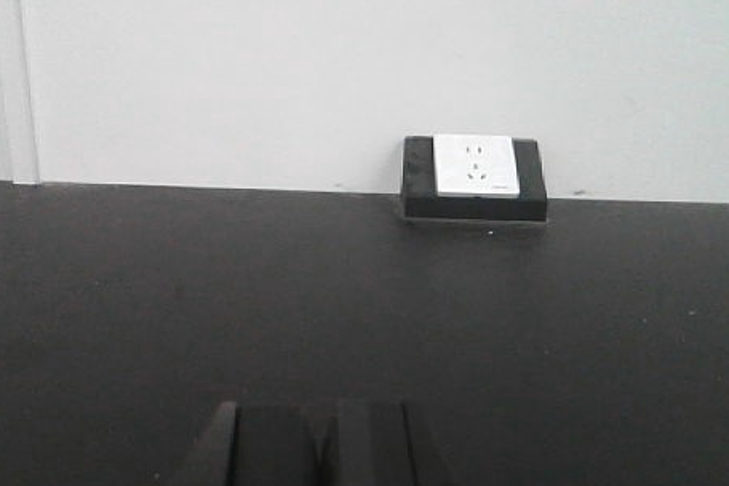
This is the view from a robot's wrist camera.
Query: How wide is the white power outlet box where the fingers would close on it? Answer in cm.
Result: 8
